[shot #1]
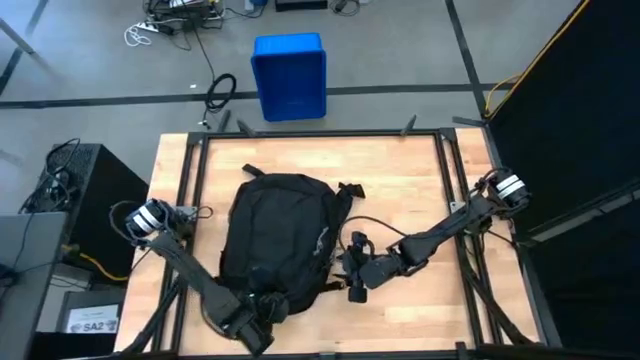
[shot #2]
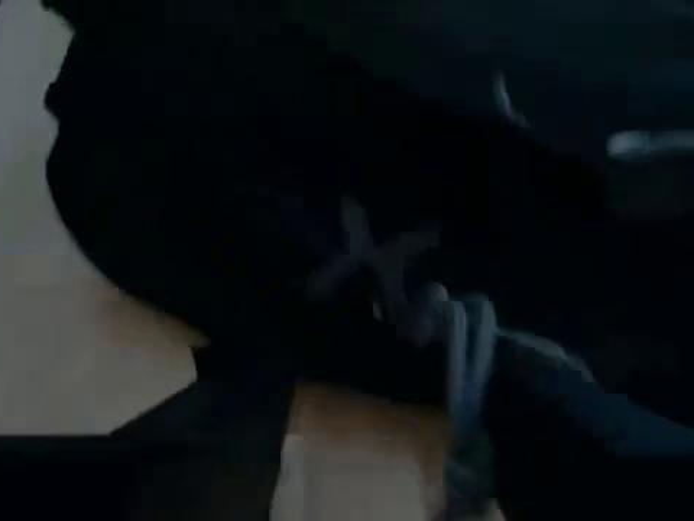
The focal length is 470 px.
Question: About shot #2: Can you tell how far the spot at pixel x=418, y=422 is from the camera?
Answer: 194 mm

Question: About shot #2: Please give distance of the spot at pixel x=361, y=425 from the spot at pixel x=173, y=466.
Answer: 152 mm

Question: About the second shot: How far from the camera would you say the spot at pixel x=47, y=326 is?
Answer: 203 mm

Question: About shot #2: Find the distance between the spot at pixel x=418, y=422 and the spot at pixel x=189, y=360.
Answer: 100 mm

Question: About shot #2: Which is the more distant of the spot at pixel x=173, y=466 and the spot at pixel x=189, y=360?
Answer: the spot at pixel x=189, y=360

